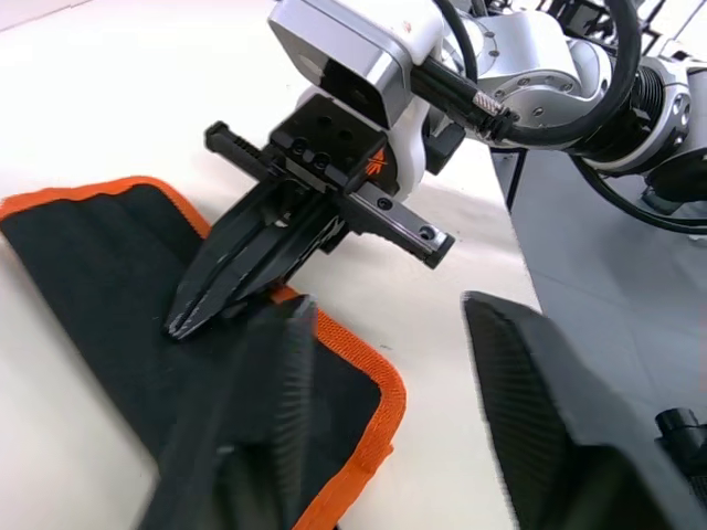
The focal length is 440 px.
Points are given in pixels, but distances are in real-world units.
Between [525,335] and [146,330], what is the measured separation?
14.3cm

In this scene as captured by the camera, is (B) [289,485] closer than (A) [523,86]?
Yes

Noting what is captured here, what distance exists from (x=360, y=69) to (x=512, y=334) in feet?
0.29

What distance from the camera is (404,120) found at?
0.17m

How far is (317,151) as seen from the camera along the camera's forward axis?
0.17m

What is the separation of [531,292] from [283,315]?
0.24 m

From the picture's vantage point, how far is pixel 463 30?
0.20 metres

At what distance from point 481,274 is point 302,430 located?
234 millimetres

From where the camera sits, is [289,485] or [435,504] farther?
[435,504]

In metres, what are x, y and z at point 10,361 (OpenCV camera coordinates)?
(-0.121, 0.035, 0.151)

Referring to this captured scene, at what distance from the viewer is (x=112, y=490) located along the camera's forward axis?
0.434ft

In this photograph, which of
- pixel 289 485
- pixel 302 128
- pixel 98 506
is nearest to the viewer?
pixel 289 485

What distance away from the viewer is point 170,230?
0.673 feet

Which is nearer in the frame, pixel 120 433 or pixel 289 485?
pixel 289 485

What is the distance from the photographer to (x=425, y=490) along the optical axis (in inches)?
6.65

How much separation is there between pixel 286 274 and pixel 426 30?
102 mm

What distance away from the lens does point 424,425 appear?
0.19 metres

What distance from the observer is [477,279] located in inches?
11.06

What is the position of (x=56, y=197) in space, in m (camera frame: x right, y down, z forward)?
(-0.138, -0.031, 0.199)

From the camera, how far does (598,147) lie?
26.2 cm

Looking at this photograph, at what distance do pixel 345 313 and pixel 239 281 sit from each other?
7.3 centimetres

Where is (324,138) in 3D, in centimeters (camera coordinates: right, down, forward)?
(-1.2, -4.9, 17.1)

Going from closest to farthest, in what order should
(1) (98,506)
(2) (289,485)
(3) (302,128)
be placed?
(2) (289,485) < (1) (98,506) < (3) (302,128)
